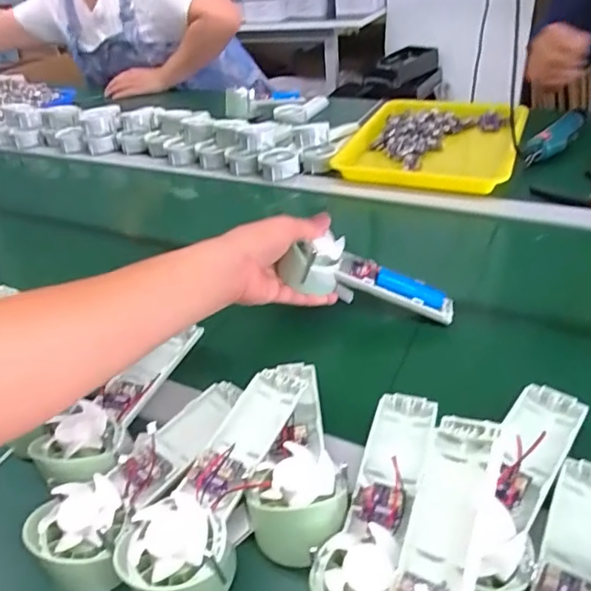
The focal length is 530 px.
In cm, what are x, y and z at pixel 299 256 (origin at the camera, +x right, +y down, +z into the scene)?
(0.3, -3.6, 48.8)

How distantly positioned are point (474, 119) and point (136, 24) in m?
0.79

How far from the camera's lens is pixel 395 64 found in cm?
182.4

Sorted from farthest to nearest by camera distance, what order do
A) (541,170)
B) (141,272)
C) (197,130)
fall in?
(197,130), (541,170), (141,272)

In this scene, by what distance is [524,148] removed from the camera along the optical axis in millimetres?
772

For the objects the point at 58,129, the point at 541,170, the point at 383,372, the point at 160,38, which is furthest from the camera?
the point at 160,38

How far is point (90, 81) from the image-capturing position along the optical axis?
4.389 ft

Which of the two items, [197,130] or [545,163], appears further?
[197,130]

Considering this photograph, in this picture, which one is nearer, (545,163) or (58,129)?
(545,163)

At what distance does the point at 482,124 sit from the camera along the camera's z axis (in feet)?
2.92

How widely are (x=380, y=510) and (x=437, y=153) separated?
62.8 cm

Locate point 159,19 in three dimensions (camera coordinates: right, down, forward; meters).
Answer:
(-0.299, -0.606, 1.143)

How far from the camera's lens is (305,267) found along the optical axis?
497mm

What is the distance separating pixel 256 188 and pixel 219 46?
1.973ft

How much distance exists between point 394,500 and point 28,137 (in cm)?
98.2

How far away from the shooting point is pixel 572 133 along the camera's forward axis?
0.82m

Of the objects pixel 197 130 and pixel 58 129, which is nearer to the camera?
pixel 197 130

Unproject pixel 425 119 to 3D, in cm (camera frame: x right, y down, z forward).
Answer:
(21.7, -29.6, 89.1)

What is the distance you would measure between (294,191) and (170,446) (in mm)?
480

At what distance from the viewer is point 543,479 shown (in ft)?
1.13

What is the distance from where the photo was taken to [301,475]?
336 millimetres

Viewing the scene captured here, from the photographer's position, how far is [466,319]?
1.673 feet

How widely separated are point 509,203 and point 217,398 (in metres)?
0.44
